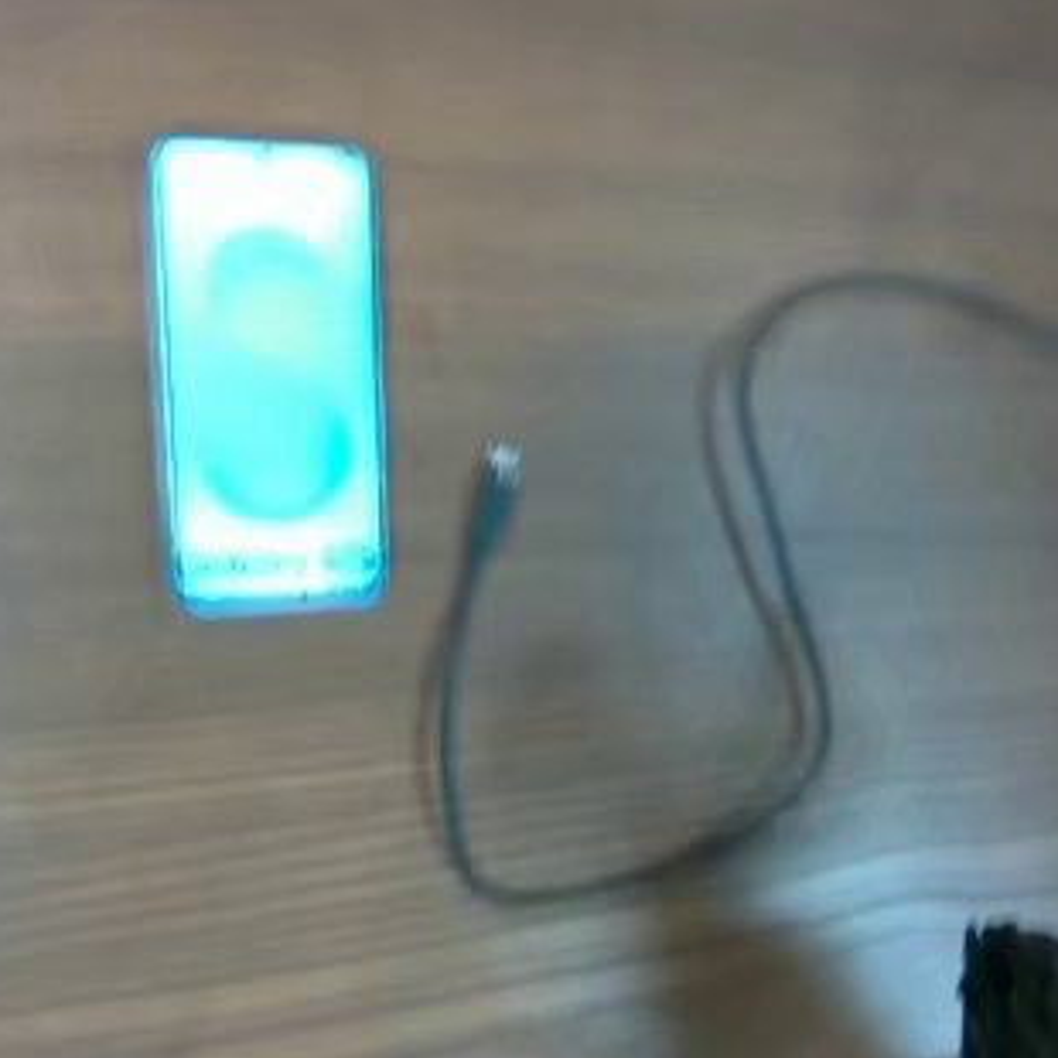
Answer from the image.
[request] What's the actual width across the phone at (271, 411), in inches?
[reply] 2.9 in
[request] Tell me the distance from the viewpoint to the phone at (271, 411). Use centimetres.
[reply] 36.9 cm
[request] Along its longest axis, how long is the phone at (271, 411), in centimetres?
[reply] 15.5 cm
